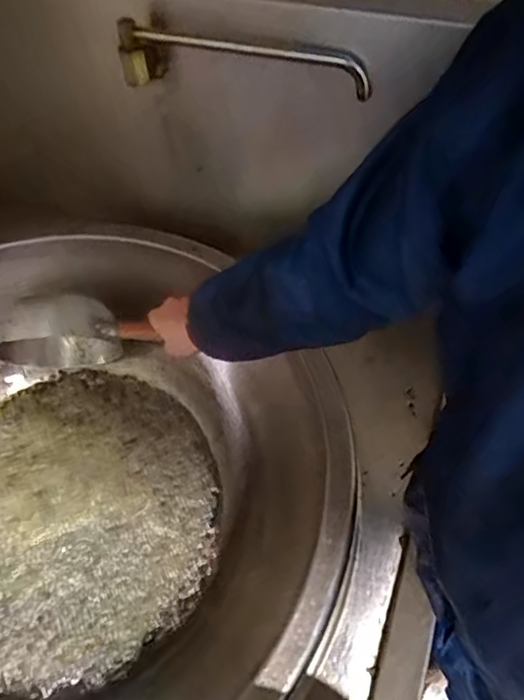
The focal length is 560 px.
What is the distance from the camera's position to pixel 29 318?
2.532ft

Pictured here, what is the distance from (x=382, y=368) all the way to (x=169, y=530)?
1.224ft

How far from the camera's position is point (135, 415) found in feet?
2.989

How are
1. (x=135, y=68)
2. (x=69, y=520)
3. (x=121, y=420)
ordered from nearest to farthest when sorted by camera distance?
(x=135, y=68) → (x=69, y=520) → (x=121, y=420)

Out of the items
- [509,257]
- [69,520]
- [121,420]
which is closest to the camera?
[509,257]

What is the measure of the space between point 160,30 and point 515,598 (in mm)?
659

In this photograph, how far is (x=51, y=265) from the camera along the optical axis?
3.045ft

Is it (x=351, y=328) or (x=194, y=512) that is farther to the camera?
(x=194, y=512)

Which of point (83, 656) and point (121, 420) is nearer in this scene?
point (83, 656)

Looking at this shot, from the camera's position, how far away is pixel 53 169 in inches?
44.83

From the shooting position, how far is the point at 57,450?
0.888 meters

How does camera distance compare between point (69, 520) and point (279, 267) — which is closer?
point (279, 267)

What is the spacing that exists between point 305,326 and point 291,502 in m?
0.264

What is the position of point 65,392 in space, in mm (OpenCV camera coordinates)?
(-332, 72, 948)

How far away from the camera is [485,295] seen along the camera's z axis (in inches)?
9.94

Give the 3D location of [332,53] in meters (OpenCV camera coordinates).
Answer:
(0.075, -0.314, 0.594)

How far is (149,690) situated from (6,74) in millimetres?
1017

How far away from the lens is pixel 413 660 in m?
0.535

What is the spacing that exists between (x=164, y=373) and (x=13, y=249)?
317mm

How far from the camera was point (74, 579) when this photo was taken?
2.471 ft

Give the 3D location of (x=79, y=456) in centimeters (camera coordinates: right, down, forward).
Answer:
(-28.7, 16.7, 87.9)

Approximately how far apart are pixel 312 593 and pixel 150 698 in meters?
0.231

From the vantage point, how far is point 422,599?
0.565 metres
